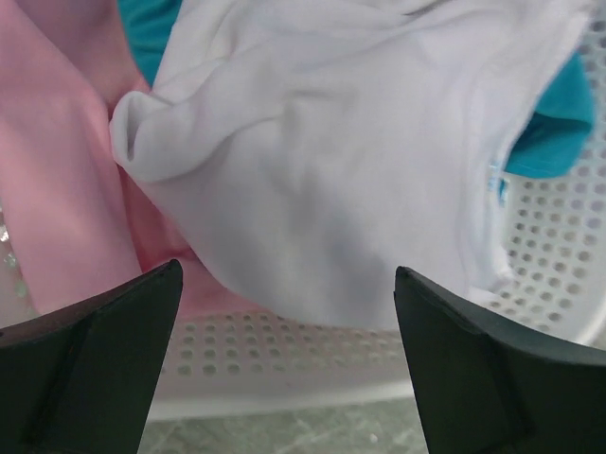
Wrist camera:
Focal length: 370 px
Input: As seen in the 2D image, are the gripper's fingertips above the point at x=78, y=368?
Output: yes
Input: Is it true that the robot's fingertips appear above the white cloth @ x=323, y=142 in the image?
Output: no
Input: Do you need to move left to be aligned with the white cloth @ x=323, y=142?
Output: no
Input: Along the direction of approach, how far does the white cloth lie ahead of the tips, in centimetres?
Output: 4.0
